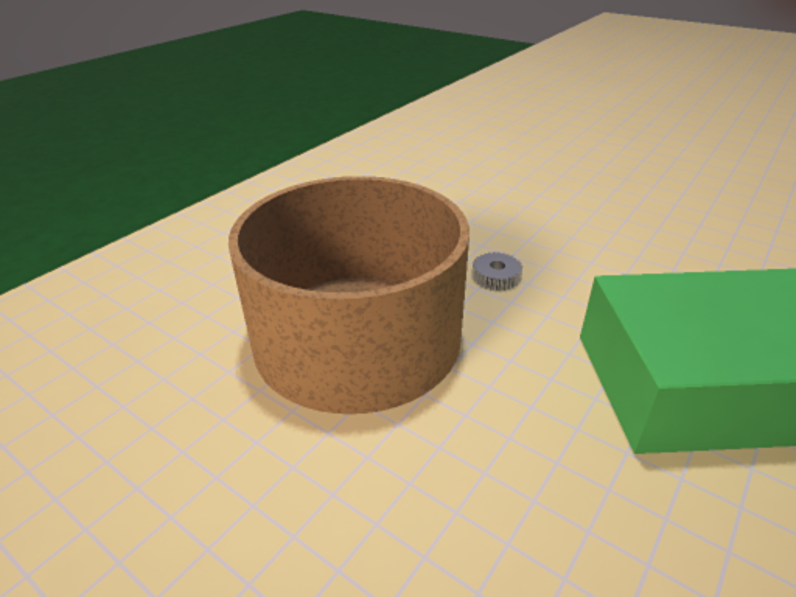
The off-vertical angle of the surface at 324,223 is 0°.
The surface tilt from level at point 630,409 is 90°.
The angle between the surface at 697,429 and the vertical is 0°.
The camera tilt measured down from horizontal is 37°.
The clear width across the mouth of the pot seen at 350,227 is 10 centimeters.
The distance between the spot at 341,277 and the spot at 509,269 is 10 centimeters.
